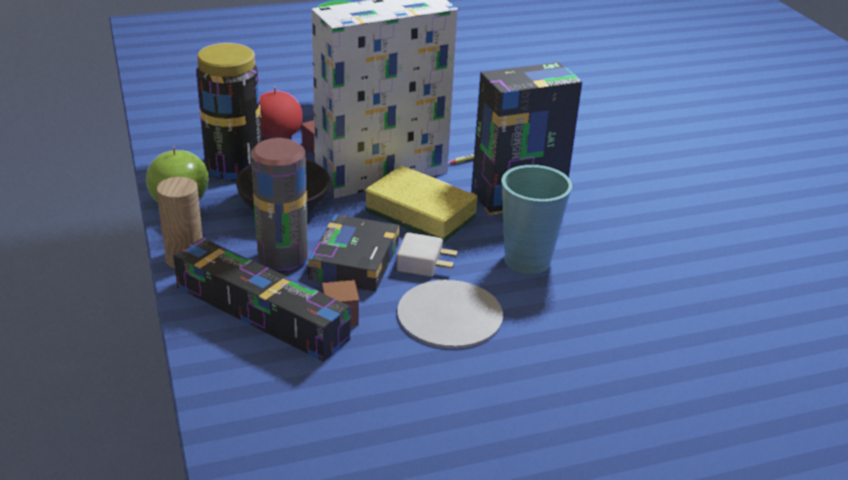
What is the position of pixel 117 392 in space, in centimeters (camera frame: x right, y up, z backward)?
(-58.9, -29.3, -189.7)

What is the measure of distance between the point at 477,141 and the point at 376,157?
119 millimetres

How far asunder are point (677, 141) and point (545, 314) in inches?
17.23

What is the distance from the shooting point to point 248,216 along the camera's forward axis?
1.118 m

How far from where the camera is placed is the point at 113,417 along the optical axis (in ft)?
6.042

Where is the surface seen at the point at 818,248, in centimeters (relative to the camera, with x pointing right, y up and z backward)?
(44.3, -1.0, -111.1)

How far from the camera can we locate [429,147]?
1183 millimetres

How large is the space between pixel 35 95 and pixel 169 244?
84.91 inches

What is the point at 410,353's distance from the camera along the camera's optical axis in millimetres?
932

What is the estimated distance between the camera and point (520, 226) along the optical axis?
1010 millimetres

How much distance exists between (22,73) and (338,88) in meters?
2.305

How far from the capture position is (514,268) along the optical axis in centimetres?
104.9

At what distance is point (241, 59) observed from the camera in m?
1.109

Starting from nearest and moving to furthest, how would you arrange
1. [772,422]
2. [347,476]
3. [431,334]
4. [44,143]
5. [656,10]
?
1. [347,476]
2. [772,422]
3. [431,334]
4. [656,10]
5. [44,143]

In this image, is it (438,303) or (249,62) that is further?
(249,62)

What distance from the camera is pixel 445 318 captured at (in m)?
0.972

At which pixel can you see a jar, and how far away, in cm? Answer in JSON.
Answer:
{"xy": [228, 108], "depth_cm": 112.1}

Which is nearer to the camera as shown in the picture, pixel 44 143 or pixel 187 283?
pixel 187 283
